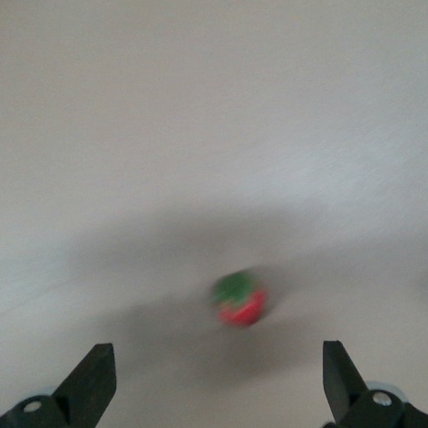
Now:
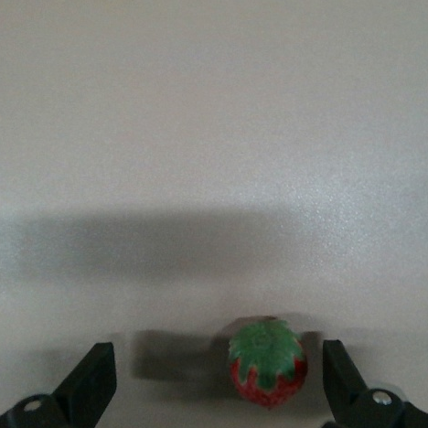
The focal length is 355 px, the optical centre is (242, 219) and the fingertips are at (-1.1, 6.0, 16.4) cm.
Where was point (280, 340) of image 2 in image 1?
[244, 281]
